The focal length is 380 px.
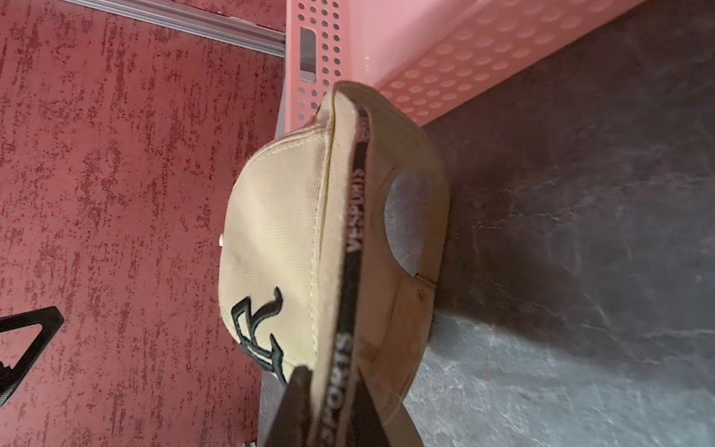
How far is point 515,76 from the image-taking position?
0.254m

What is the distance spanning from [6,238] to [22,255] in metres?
0.033

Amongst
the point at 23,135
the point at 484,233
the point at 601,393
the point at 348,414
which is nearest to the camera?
the point at 348,414

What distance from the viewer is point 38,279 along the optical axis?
1.804 feet

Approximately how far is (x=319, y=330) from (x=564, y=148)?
20.3 centimetres

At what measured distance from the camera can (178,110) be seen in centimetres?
64.9

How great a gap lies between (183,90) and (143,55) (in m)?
0.086

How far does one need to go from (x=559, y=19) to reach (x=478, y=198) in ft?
0.388

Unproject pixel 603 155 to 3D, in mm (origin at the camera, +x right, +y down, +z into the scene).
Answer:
(129, -35, 211)

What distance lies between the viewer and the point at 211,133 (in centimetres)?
68.2

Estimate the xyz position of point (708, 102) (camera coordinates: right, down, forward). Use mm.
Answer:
(152, -50, 175)

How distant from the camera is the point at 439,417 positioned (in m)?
0.310

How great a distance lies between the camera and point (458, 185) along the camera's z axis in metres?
0.296

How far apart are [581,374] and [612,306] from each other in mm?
39

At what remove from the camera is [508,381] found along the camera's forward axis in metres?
0.259

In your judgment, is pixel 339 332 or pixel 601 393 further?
pixel 601 393

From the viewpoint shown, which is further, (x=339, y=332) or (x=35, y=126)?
(x=35, y=126)

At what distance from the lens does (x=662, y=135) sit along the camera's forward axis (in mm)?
189

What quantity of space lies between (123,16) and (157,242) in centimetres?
38.0

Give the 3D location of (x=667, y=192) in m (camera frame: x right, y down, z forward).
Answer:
(0.142, -0.015, 0.189)

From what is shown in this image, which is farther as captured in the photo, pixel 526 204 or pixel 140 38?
pixel 140 38

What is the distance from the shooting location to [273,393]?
611mm

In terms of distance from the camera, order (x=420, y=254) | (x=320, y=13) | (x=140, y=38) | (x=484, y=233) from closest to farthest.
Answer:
1. (x=484, y=233)
2. (x=420, y=254)
3. (x=320, y=13)
4. (x=140, y=38)
